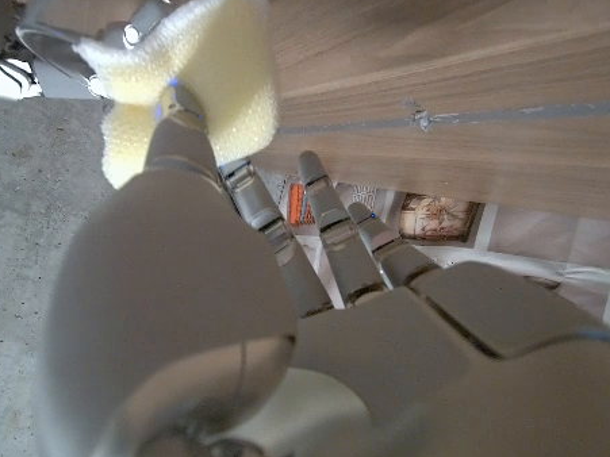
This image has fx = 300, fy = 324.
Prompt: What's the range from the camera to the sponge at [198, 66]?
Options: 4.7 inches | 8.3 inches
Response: 4.7 inches

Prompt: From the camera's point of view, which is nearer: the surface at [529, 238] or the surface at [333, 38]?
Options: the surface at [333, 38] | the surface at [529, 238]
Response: the surface at [333, 38]

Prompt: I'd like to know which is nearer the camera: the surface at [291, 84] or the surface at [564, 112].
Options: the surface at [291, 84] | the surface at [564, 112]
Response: the surface at [564, 112]

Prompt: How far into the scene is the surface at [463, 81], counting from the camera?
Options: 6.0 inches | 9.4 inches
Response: 9.4 inches

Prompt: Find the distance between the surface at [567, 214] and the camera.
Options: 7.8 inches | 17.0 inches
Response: 17.0 inches

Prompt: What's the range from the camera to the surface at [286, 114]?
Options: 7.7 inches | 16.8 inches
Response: 16.8 inches

